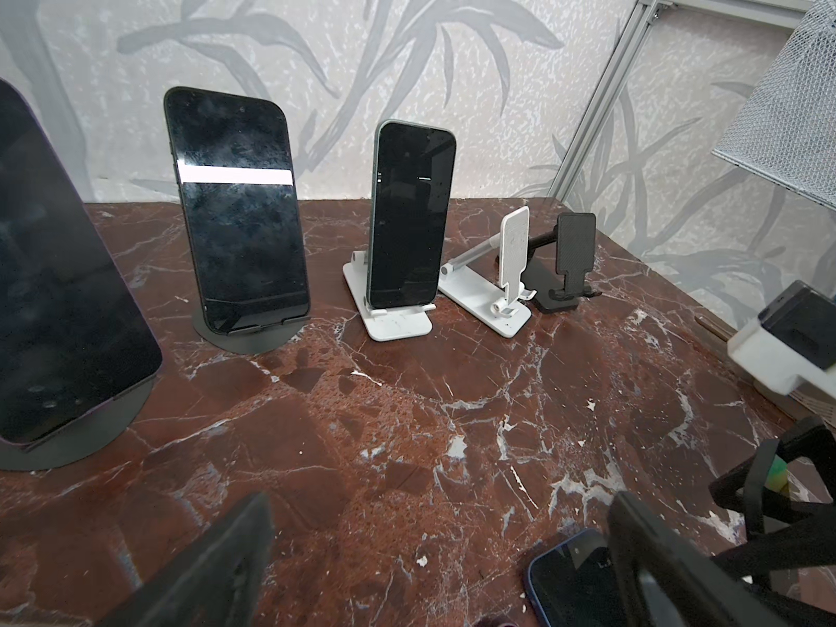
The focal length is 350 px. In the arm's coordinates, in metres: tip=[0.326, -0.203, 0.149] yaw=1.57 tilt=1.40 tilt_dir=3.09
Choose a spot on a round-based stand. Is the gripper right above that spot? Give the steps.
Round-based stand: pixel (88, 434)
Where the gripper would land: below the picture
Offset right in the picture ≈ -0.178 m
Offset up in the picture ≈ 0.078 m
Picture right, in the arm's axes = (cos(yaw), sin(yaw)) = (cos(1.57), sin(1.57)) = (0.001, 1.000)
Picture up, in the arm's axes = (-sin(yaw), cos(yaw)) = (-1.000, 0.001)
Move = offset right × picture right + offset up × picture up = -0.178 × (0.001, 1.000) + 0.078 × (-1.000, 0.001) = (-0.078, -0.178) m
Goal = tip + move = (0.326, -0.203) + (-0.078, -0.178) = (0.248, -0.381) m
Length of the move = √((-0.078)² + (-0.178)²) = 0.194 m
Lined up (within 0.02 m)? 0.194 ≥ 0.02, so no
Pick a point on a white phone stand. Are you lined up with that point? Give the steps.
White phone stand: pixel (489, 301)
Where the gripper would land: below the picture
Offset right in the picture ≈ 0.095 m
Offset up in the picture ≈ 0.289 m
Picture right, in the arm's axes = (cos(yaw), sin(yaw)) = (cos(1.57), sin(1.57)) = (0.001, 1.000)
Picture up, in the arm's axes = (-sin(yaw), cos(yaw)) = (-1.000, 0.001)
Move = offset right × picture right + offset up × picture up = 0.095 × (0.001, 1.000) + 0.289 × (-1.000, 0.001) = (-0.289, 0.095) m
Goal = tip + move = (0.326, -0.203) + (-0.289, 0.095) = (0.037, -0.108) m
Length of the move = √((-0.289)² + 0.095²) = 0.304 m
Lined up (within 0.02 m)? 0.304 ≥ 0.02, so no
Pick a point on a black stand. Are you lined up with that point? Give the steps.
Black stand: pixel (558, 292)
Where the gripper would land: below the picture
Offset right in the picture ≈ 0.178 m
Offset up in the picture ≈ 0.306 m
Picture right, in the arm's axes = (cos(yaw), sin(yaw)) = (cos(1.57), sin(1.57)) = (0.001, 1.000)
Picture up, in the arm's axes = (-sin(yaw), cos(yaw)) = (-1.000, 0.001)
Move = offset right × picture right + offset up × picture up = 0.178 × (0.001, 1.000) + 0.306 × (-1.000, 0.001) = (-0.306, 0.178) m
Goal = tip + move = (0.326, -0.203) + (-0.306, 0.178) = (0.020, -0.025) m
Length of the move = √((-0.306)² + 0.178²) = 0.354 m
Lined up (within 0.02 m)? 0.354 ≥ 0.02, so no
